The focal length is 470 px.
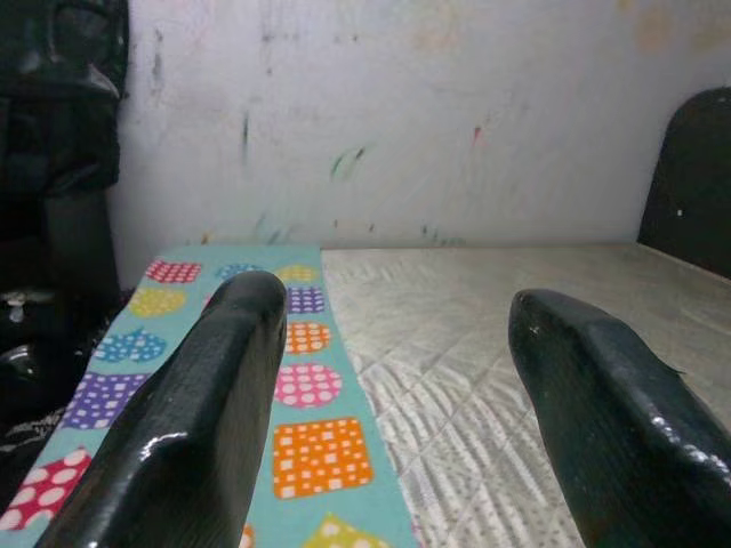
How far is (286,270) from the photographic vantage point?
1.280 meters

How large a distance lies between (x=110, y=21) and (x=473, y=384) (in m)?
1.241

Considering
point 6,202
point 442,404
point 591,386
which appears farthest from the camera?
point 6,202

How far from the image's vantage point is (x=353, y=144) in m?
1.432

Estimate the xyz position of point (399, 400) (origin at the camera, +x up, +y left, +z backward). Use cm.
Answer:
(-21.6, -4.8, -79.1)

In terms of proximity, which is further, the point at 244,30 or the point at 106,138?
the point at 244,30

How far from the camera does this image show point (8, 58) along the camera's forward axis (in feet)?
3.687

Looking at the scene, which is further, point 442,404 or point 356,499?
point 442,404

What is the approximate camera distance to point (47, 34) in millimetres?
1139

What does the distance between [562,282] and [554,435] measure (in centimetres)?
136.9

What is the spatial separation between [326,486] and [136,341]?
511mm

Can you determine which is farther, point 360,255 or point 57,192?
point 360,255

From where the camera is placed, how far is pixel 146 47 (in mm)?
1225

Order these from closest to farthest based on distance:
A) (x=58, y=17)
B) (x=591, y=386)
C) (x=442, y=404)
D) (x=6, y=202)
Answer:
(x=591, y=386)
(x=442, y=404)
(x=6, y=202)
(x=58, y=17)

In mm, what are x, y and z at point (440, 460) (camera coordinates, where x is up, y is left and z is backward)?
(-268, -99, -663)

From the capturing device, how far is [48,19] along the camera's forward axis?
1135 millimetres

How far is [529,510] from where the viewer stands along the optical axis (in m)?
0.590

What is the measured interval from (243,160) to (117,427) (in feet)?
4.609

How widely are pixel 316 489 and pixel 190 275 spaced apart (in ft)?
2.480

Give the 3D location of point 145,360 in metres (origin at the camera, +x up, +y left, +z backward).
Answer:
(-0.160, 0.416, -0.852)

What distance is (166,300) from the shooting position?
1056mm

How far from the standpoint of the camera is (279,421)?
725 millimetres

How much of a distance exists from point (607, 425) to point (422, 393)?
0.770m
